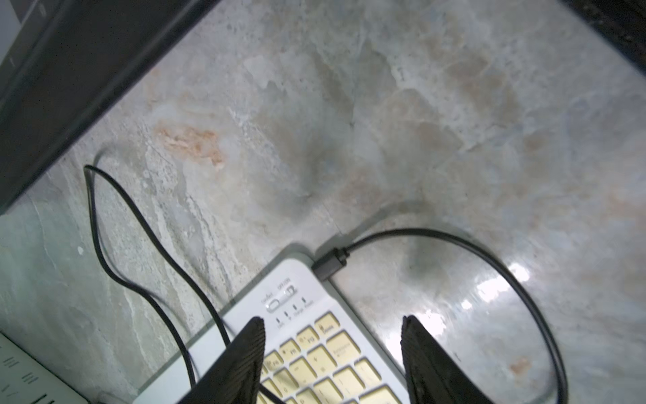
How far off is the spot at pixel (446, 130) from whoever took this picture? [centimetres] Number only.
10.3
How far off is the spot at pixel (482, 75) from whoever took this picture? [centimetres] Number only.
9.6
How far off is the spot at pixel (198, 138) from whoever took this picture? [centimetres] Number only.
14.3
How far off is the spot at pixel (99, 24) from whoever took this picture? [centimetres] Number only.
11.3
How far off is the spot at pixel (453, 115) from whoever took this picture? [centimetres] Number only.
10.1
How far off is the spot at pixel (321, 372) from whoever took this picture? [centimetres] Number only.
14.6
